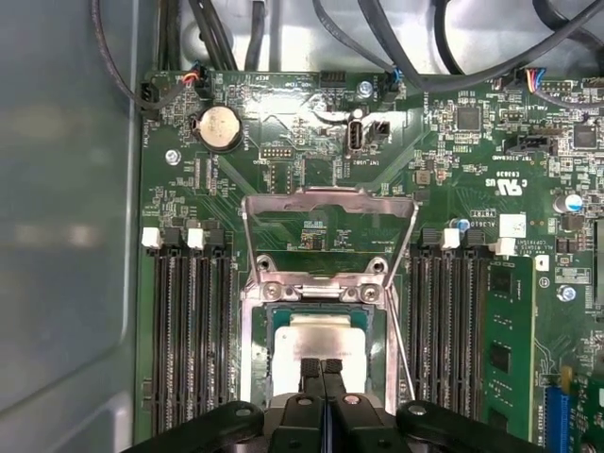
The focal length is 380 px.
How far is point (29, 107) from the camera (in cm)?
11.3
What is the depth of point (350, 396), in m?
0.119
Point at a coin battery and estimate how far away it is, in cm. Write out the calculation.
Position in the image: (219, 127)
Edge pixels: (209, 106), (225, 152)
Apparent span = √((225 − 209)² + (152 − 106)²) = 49 px
Physical span ≈ 2.3 cm
Depth = focal length × physical span ÷ apparent span = 380 × 2.3 ÷ 49 = 17.8 cm
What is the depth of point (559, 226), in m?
0.183
